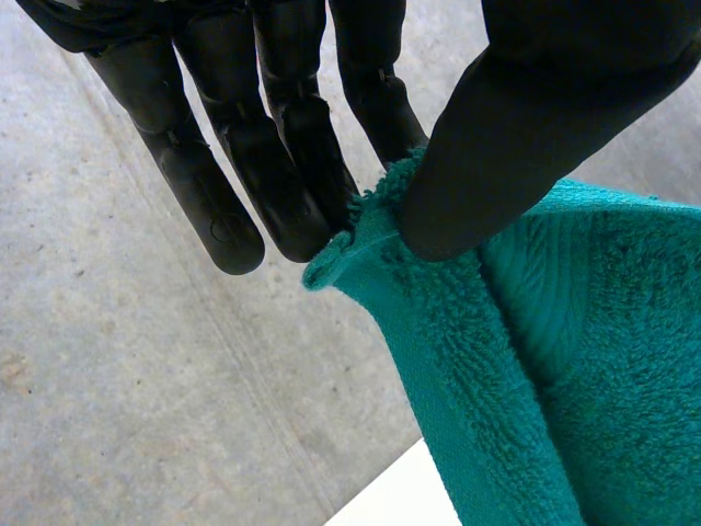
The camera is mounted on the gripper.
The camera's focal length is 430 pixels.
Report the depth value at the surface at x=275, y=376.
26.0 inches

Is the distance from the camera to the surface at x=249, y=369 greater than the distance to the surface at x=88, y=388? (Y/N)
Y

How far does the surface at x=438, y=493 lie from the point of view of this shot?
21.3 inches

